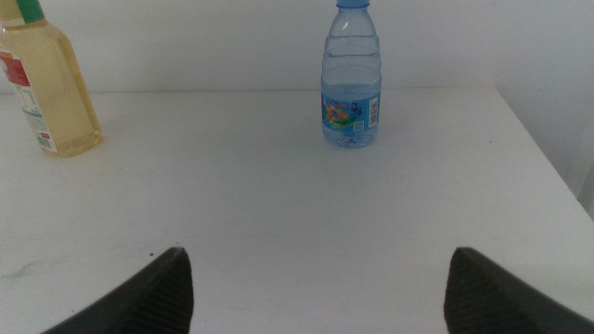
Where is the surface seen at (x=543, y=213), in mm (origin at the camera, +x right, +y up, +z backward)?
(218, -39, -364)

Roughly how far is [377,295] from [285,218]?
0.112 meters

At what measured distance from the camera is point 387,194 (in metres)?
0.399

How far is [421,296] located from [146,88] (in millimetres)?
524

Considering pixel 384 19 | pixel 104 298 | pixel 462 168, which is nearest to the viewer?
pixel 104 298

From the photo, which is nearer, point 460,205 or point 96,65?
point 460,205

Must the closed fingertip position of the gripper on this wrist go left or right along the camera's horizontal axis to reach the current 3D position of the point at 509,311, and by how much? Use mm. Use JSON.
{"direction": "right", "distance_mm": 38}

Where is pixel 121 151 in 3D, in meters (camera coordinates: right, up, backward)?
(-0.201, 0.021, -0.498)

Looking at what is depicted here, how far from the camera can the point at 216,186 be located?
1.397 ft

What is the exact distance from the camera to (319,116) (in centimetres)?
55.0

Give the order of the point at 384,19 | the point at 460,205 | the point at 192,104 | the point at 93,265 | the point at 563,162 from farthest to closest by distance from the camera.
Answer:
1. the point at 563,162
2. the point at 192,104
3. the point at 384,19
4. the point at 460,205
5. the point at 93,265

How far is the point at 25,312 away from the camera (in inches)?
11.85

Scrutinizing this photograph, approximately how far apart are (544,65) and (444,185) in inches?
12.27

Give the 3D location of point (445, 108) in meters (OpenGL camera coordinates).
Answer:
(0.203, 0.080, -0.554)

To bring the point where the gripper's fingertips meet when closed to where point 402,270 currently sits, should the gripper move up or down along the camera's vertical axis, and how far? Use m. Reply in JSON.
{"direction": "down", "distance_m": 0.045}

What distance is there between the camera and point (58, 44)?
44.0 cm

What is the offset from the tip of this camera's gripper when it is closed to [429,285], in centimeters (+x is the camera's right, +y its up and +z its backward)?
(9.2, -5.2, -18.5)

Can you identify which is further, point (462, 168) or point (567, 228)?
point (462, 168)

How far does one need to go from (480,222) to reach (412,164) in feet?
0.334

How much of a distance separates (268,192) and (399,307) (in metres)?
0.172

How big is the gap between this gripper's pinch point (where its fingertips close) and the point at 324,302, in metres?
0.188

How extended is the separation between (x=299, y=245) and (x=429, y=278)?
10.3 cm

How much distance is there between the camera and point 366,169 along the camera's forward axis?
0.438m

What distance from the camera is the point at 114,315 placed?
8.0cm

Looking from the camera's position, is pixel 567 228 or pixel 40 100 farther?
pixel 40 100

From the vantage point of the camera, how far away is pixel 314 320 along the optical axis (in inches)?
11.17

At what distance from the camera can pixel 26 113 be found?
0.463 m
